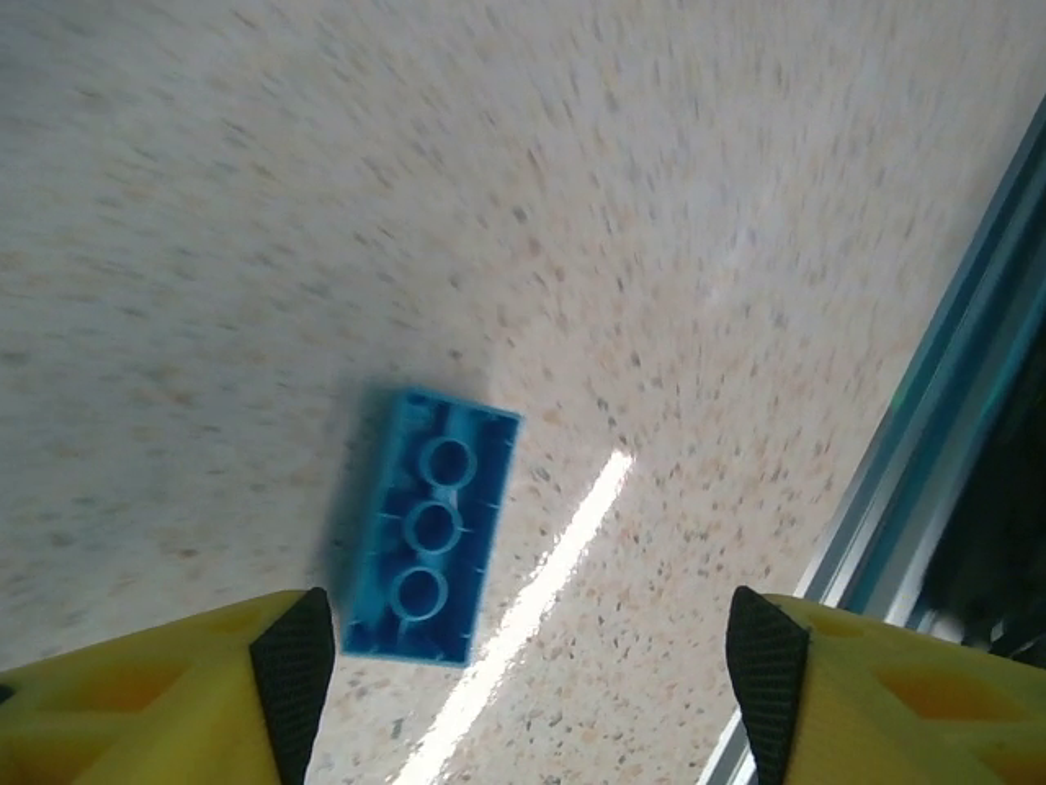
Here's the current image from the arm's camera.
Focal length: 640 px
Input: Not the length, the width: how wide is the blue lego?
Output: 3.1 cm
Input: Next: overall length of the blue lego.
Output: 6.4 cm
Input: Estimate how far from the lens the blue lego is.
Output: 15.6 cm
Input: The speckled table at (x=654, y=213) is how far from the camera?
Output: 20.5 cm
